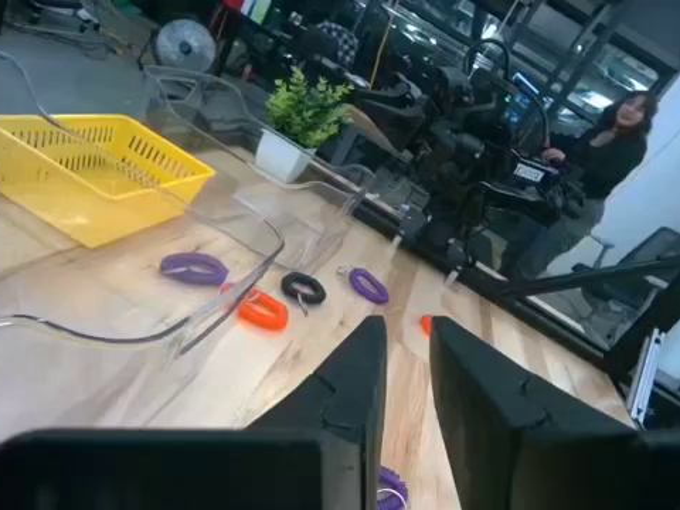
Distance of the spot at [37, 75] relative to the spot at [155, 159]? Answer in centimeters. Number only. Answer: 322.8
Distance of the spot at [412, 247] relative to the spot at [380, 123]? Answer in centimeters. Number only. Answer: 24.4
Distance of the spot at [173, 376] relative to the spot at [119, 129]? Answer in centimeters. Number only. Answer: 29.1
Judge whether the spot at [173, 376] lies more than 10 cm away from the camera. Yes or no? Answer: Yes.
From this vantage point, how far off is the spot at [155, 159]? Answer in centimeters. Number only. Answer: 48.9
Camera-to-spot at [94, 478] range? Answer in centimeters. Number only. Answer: 3.7
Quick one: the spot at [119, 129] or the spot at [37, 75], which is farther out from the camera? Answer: spot at [37, 75]
